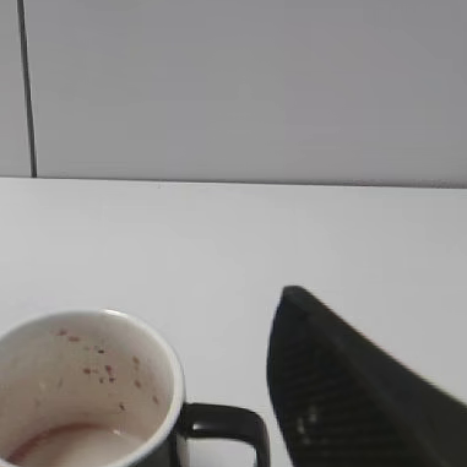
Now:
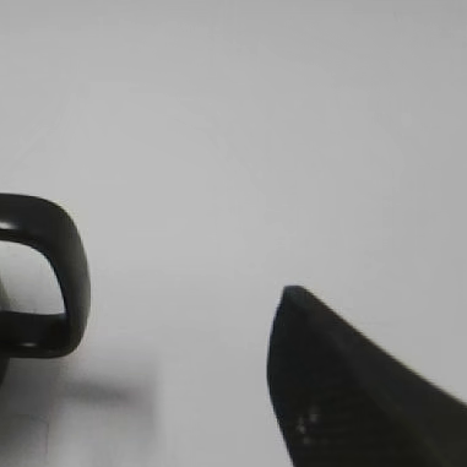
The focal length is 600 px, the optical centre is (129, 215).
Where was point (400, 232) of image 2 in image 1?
hidden
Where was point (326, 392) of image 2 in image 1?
on the gripper
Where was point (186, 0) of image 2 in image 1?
[252, 202]
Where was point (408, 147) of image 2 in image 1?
[448, 340]
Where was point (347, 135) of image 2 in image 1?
[399, 327]
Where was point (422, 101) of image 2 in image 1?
[451, 299]
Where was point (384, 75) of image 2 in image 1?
[419, 275]
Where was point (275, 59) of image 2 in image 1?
[331, 258]
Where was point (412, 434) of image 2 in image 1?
on the gripper
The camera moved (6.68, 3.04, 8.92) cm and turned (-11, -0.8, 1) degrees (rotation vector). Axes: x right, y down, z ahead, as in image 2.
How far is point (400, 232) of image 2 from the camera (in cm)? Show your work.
Match in image 1: hidden, so can't triangulate
Depth ≈ 22.8 cm
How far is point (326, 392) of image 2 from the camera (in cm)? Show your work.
Match in image 1: it moves with the camera, so can't triangulate
Depth ≈ 9.6 cm
